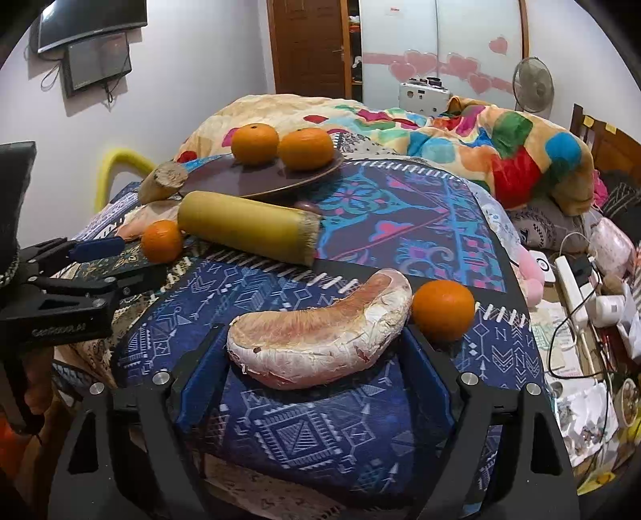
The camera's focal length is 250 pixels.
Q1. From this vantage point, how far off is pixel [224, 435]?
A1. About 8.4 cm.

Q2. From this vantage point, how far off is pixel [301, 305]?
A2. About 13.7 cm.

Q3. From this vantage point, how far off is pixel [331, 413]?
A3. About 9.0 cm.

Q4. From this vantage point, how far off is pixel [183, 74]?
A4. About 114.5 cm.

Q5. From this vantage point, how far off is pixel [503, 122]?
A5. About 43.9 cm.

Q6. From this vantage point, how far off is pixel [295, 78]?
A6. About 212.3 cm.

